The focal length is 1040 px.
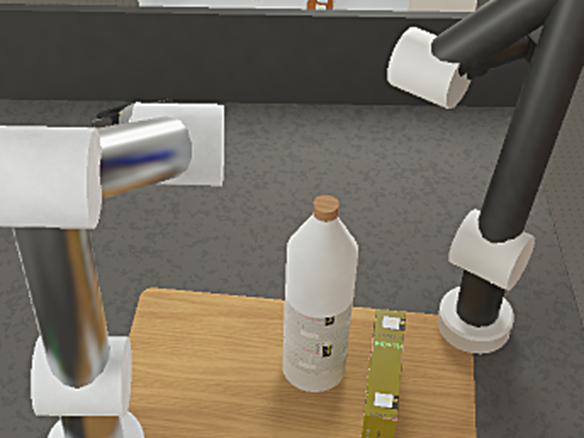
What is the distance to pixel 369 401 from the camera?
128.5cm

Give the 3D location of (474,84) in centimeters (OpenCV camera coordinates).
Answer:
(32.5, -24.0, 183.7)

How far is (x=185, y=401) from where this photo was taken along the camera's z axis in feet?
4.560

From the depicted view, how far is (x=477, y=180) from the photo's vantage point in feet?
5.672

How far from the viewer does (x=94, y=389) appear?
3.809ft

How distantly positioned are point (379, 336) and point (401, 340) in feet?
0.095

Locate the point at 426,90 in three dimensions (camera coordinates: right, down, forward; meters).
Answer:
(0.173, -0.165, 1.327)

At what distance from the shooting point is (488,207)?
134.2cm

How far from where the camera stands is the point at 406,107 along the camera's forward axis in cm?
186.4

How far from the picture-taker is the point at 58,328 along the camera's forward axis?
1074 mm

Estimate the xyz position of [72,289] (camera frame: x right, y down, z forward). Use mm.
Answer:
(-218, 70, 1029)

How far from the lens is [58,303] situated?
3.409 feet

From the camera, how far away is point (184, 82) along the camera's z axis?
5.983 ft
